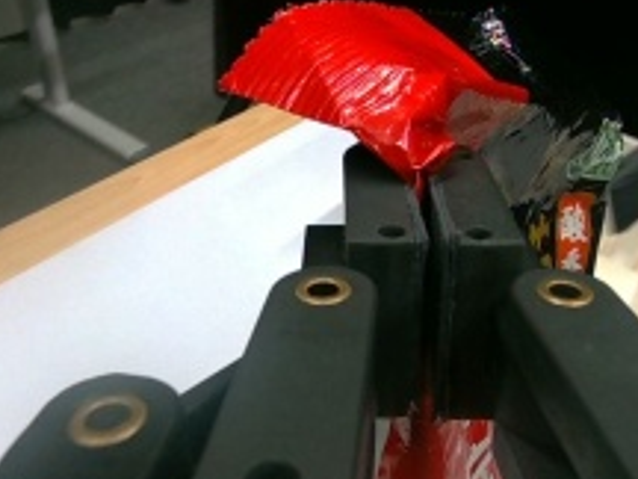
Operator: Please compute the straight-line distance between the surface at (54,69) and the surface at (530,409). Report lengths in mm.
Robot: 1923 mm.
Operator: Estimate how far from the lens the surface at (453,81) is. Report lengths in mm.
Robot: 103 mm.
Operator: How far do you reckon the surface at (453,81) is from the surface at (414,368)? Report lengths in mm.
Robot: 47 mm.
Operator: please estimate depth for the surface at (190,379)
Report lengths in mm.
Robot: 373 mm.
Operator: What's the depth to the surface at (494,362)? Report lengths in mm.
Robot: 84 mm.
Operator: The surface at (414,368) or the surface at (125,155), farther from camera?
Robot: The surface at (125,155).
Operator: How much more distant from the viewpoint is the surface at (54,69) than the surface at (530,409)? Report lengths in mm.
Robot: 1709 mm.
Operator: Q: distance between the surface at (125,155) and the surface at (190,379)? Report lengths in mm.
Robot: 1419 mm.
